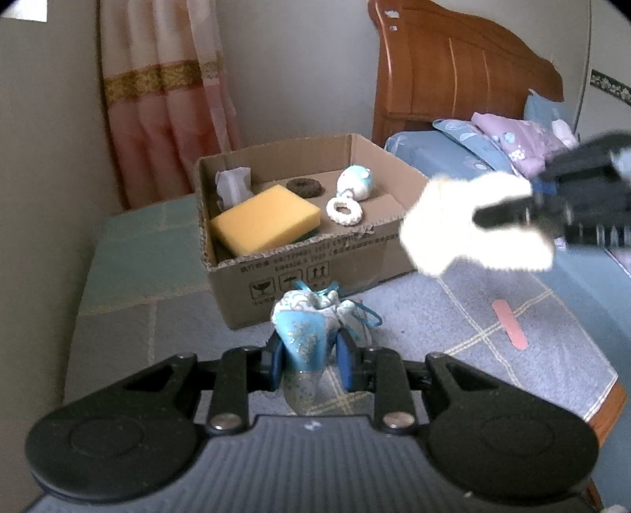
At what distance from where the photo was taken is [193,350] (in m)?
0.236

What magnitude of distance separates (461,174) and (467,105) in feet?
1.958

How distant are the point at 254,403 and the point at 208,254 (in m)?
0.120

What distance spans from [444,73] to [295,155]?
1.034 meters

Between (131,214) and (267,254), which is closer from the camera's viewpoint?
(267,254)

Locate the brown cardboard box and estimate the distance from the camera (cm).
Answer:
(316,268), 24.3 cm

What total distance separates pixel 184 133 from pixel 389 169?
0.488 metres

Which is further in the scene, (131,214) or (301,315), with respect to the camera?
(131,214)

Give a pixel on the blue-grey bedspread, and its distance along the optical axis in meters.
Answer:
(493,316), 0.264 meters

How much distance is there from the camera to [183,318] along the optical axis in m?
0.262

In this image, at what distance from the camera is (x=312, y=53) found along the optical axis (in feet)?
2.983

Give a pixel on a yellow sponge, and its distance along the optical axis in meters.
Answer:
(266, 223), 0.293 meters

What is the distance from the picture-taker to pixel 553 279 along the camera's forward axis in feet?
1.738

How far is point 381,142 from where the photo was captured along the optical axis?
1.105 m

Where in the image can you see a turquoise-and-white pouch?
[312,320]

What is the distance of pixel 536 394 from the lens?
0.193 metres

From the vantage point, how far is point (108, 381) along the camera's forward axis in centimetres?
20.3

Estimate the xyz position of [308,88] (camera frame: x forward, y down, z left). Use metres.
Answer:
(1.003, -0.694, 0.015)

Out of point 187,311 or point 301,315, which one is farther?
point 187,311

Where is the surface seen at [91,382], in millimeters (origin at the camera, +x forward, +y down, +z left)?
(199, 109, 204)

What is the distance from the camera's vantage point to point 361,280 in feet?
0.911
